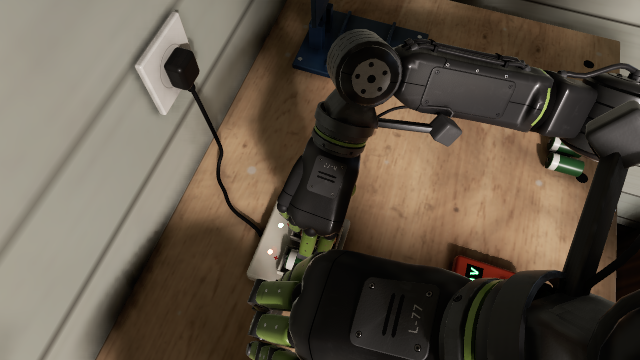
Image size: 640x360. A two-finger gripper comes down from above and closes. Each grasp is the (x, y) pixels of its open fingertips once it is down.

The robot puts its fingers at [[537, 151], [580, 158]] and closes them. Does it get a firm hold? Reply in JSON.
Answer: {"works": false, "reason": "slips"}

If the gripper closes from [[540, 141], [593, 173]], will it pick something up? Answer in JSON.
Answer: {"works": false, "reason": "slips"}

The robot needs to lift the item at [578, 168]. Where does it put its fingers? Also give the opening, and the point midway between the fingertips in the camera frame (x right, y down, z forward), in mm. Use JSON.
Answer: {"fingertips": [[539, 157], [583, 178]], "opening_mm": 68, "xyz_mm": [371, -19, 653]}

